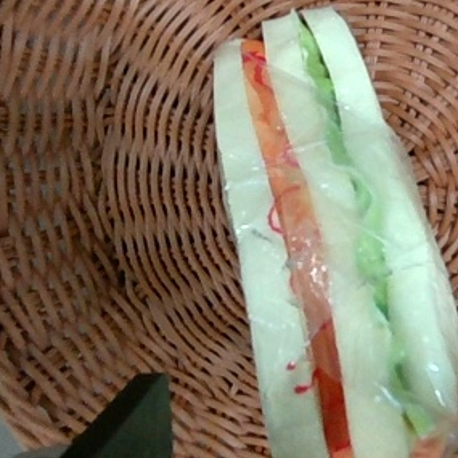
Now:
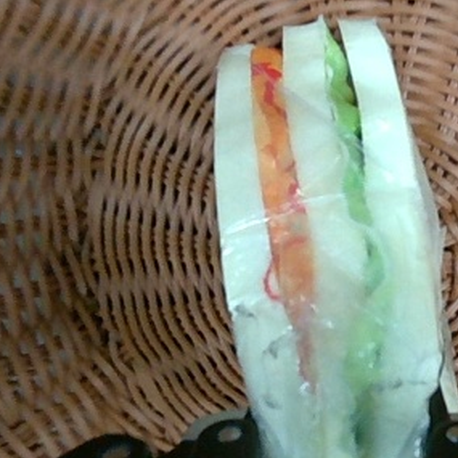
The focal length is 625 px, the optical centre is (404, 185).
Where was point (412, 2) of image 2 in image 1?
out of view
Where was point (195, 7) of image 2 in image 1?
out of view
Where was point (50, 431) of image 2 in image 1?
[77, 357]
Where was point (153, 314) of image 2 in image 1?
[163, 254]
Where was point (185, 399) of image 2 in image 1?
[195, 330]
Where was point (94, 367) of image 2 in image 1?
[112, 303]
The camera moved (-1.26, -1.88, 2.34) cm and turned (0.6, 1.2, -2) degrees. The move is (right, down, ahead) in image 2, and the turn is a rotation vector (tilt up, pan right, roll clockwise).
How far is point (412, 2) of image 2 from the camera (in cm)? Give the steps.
Same point in image 1: out of view, so can't triangulate
Estimated depth ≈ 20.6 cm
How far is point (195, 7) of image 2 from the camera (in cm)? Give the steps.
Same point in image 1: out of view, so can't triangulate
Estimated depth ≈ 20.6 cm
